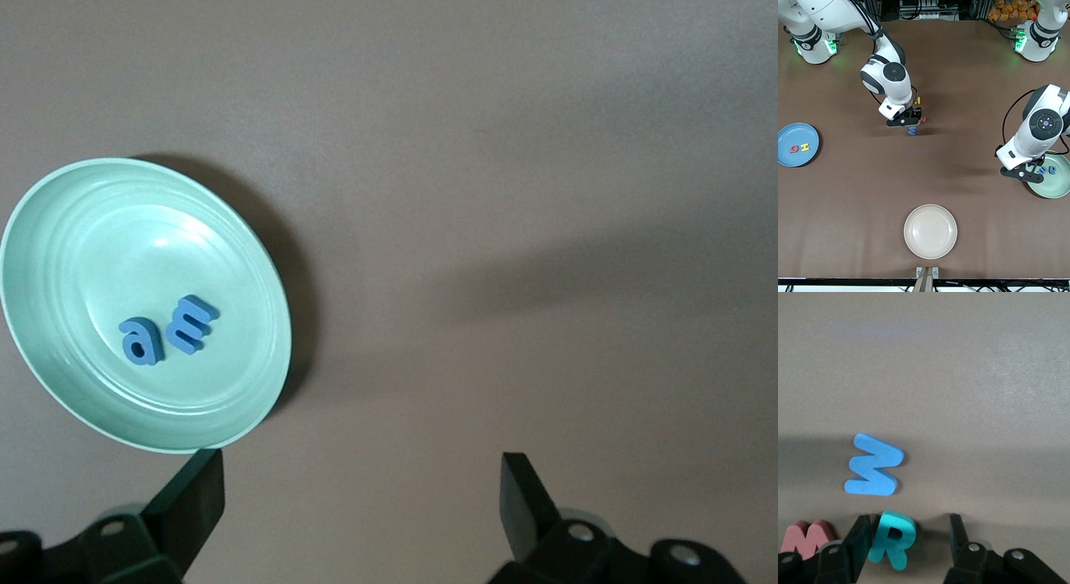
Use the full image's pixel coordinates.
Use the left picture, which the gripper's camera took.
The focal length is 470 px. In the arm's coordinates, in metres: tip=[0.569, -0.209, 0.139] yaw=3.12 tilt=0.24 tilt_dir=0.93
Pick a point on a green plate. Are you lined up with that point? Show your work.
Green plate: at (73, 402)
Going straight down, the gripper lands at: (407, 329)
Gap right in the image ≈ -0.237 m
Gap up in the image ≈ -0.054 m
Image right, in the arm's axes = (cos(yaw), sin(yaw)) = (cos(3.12), sin(3.12)) = (-1.000, 0.022)
Image up, in the arm's axes = (-sin(yaw), cos(yaw)) = (-0.022, -1.000)
Move = gap right × image right + gap up × image up = -0.237 × (-1.000, 0.022) + (-0.054) × (-0.022, -1.000) = (0.238, 0.049) m
Target = tip + move = (0.569, -0.209) + (0.238, 0.049) = (0.807, -0.160) m
Length of the move = √(0.238² + 0.049²) = 0.243 m
Lined up (within 0.02 m)? 0.243 ≥ 0.02, so no
